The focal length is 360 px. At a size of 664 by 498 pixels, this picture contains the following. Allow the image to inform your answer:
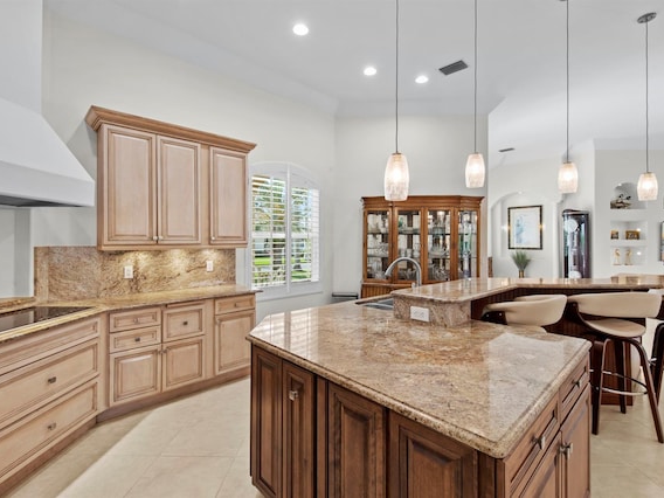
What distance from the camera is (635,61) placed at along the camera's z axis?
428cm

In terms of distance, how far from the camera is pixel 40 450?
2.29m

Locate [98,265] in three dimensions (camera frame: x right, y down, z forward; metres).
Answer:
(-2.10, 0.15, 3.26)

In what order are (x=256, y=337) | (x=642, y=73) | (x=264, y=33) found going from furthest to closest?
(x=642, y=73) > (x=264, y=33) > (x=256, y=337)

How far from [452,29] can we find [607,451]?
3821 millimetres

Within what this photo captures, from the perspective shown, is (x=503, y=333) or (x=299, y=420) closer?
(x=299, y=420)

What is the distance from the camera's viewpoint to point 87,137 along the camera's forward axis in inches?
126

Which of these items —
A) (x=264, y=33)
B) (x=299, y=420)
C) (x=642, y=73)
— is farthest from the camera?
(x=642, y=73)

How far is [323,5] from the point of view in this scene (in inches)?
128

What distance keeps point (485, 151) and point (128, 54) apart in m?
4.70

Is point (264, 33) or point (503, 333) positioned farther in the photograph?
point (264, 33)

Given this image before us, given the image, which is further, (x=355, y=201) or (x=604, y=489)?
(x=355, y=201)

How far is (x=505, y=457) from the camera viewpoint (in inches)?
39.6

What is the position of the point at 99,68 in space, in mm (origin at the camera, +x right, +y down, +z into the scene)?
(-2124, -1652, 3313)

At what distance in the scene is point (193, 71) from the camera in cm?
394

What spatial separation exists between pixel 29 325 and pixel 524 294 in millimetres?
3731

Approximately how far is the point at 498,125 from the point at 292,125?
12.5 ft

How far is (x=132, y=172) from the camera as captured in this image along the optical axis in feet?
10.5

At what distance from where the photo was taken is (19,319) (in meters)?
2.35

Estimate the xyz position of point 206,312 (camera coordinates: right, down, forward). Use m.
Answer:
(-1.19, 0.60, 3.44)

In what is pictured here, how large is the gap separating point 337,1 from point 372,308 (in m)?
2.69

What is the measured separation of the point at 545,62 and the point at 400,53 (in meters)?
1.73

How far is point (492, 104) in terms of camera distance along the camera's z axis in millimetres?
5270
